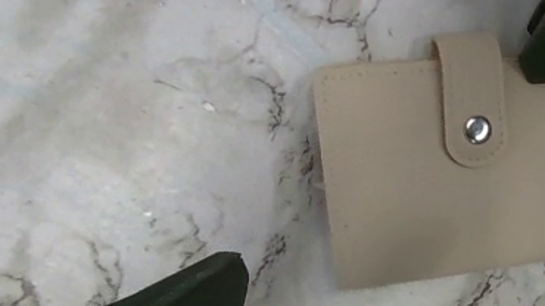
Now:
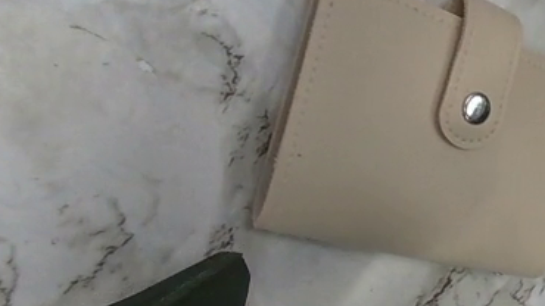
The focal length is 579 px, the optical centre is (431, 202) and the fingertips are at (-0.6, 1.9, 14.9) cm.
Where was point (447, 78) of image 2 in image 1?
[442, 114]
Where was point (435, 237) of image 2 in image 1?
[470, 247]
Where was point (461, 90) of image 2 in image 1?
[458, 119]
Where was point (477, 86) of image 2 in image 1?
[472, 110]
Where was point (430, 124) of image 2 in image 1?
[441, 155]
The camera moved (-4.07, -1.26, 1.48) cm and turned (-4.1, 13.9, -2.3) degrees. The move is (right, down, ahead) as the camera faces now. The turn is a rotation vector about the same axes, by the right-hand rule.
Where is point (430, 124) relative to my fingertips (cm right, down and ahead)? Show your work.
Same point in image 1: (441, 155)
Lens distortion: small
With the camera's turn undone = (441, 155) rotated by (4.1, -13.9, 2.3) degrees = (301, 109)
Disparity in x = 301 - 430 = -129 px
Pixels from centre = 301 - 431 = -130 px
Depth = (focal length · move right - pixels from centre · move ahead) / disparity = (579 · (-4.07) - (-130) · 1.48) / (-129) = (-2356.53 - (-192.4)) / (-129) = -2164.13 / (-129) = 16.8 cm
Right of the camera = (x - centre x) · depth / focal length = (430 - 431) · 16.8 / 579 = 0.0 cm
Down from the camera = (y - centre y) · depth / focal length = (124 - 202) · 16.8 / 579 = -2.3 cm
From the fingertips = (right, down, depth) - fingertips = (0.0, -2.3, 16.8) - (-0.6, 1.9, 14.9) = (0.6, -4.2, 1.9) cm
Between the fingers? no
